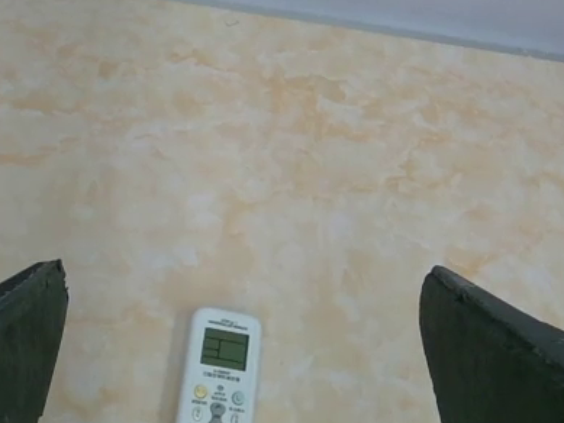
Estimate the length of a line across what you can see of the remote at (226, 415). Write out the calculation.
Actual size ≈ 4.9 cm
Endpoints: (178, 410), (253, 419)
Apparent size = √((253 - 178)² + (419 - 410)²) = 76 px
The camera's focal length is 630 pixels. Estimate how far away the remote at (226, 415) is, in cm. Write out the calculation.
Distance = focal length · actual size / apparent size = 630 · 4.9 / 76 = 40.6 cm
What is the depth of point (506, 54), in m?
0.663
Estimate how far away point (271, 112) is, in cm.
55.0
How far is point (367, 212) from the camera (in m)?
0.526
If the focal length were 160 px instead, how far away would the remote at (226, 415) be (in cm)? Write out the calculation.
Distance = focal length · actual size / apparent size = 160 · 4.9 / 76 = 10.3 cm
